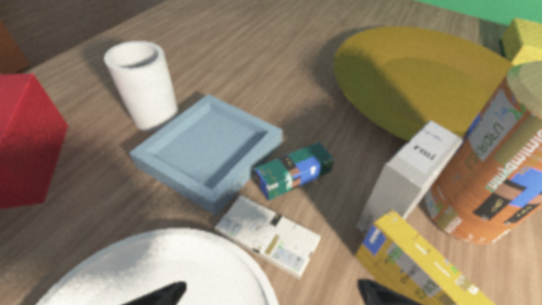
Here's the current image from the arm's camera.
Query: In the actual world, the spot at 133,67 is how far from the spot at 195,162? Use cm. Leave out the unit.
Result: 10.1
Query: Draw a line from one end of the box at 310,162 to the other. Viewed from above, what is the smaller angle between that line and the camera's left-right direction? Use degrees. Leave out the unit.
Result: 29
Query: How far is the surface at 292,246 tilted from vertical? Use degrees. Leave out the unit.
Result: 90
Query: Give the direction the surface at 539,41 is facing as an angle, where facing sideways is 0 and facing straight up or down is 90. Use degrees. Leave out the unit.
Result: 89
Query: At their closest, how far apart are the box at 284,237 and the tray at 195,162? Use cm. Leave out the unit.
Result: 0.8
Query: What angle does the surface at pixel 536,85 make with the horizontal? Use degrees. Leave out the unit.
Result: 0
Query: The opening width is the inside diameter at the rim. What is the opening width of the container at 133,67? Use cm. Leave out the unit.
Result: 3.6
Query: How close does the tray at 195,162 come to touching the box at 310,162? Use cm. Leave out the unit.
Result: 0.6
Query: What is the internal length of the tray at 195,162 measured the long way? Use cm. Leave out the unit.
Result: 7.5
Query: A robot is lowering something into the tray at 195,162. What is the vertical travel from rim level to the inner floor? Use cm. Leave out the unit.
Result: 1.0
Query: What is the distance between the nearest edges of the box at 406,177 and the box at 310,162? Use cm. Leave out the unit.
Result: 4.7
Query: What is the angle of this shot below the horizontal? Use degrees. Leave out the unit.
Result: 48
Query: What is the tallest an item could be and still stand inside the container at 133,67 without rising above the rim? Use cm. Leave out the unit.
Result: 5.8
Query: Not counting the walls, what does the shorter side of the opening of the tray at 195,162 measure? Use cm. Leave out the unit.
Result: 6.7
